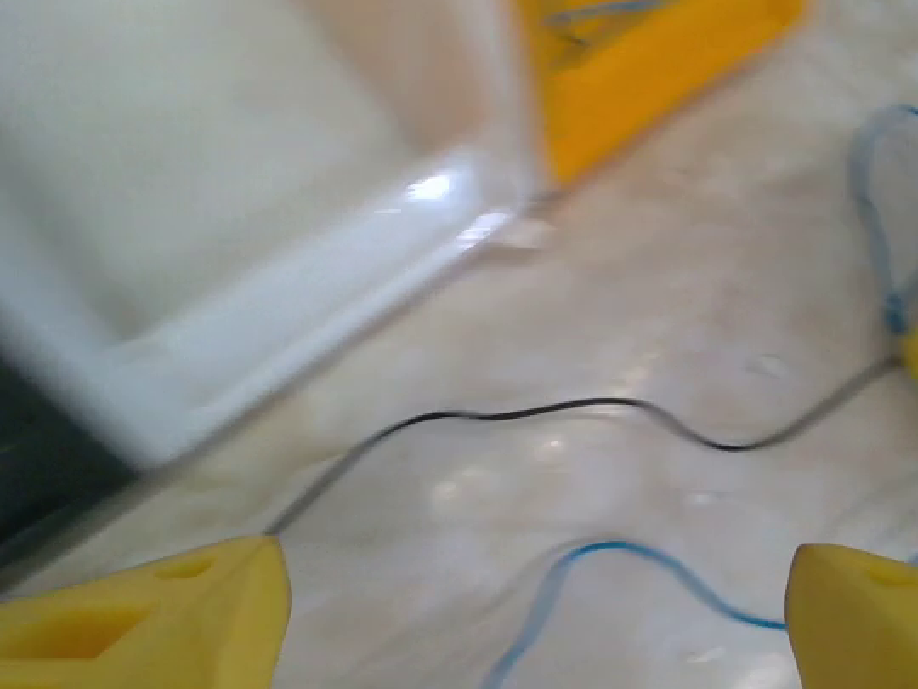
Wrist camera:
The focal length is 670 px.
Operator check: the yellow bin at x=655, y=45 left or right of TCP? Answer: Right.
How much further along its pointing direction must the tool tip go to reach the level of the yellow bin (inches)? Answer: 5.5 inches.
wrist view, fingers at the yellow bin, up or down? Answer: Up.
